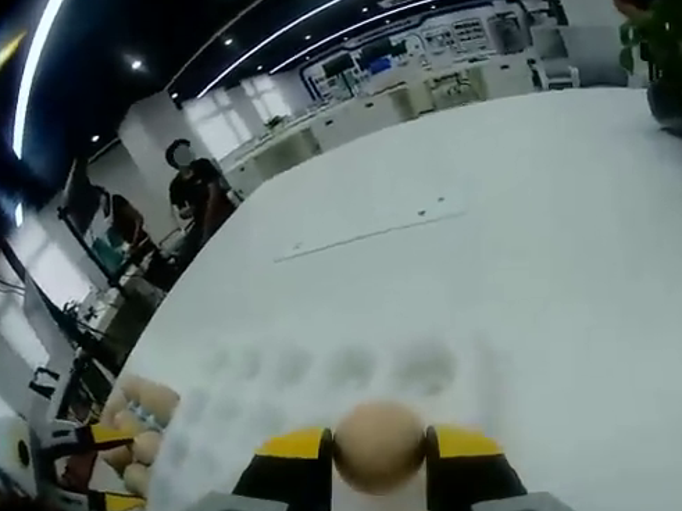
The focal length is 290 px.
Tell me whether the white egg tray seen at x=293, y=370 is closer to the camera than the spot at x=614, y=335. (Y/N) N.
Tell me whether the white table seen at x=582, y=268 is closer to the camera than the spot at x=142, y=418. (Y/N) Y.
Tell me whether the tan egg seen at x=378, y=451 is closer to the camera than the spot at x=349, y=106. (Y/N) Y.
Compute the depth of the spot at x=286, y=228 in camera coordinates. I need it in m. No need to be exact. 0.55 m.
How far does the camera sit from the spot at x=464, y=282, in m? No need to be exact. 0.23 m.
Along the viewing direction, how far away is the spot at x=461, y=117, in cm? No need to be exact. 64 cm.
